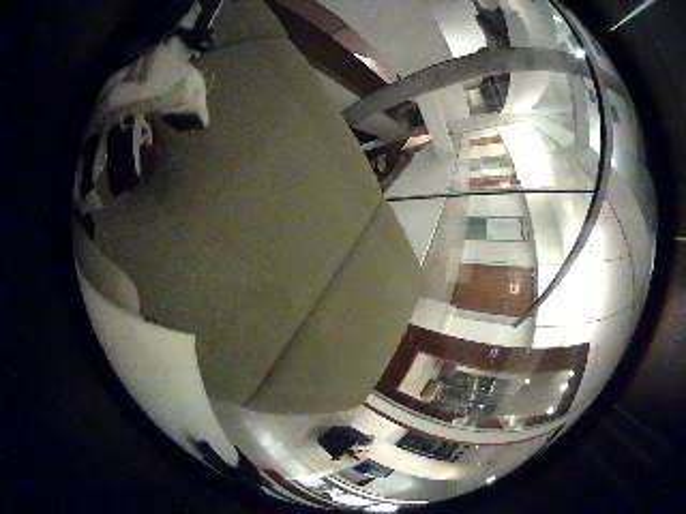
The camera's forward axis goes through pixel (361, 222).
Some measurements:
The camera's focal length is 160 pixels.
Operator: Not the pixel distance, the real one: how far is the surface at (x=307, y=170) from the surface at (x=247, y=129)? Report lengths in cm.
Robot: 14.4 cm
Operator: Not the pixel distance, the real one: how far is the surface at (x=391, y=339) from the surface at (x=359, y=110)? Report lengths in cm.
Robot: 549.6 cm
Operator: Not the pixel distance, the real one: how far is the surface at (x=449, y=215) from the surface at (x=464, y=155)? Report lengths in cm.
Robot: 271.3 cm
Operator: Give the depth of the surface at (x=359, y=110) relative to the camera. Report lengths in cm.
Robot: 447.2 cm
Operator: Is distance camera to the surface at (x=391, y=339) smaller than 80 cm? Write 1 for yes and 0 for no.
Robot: 1
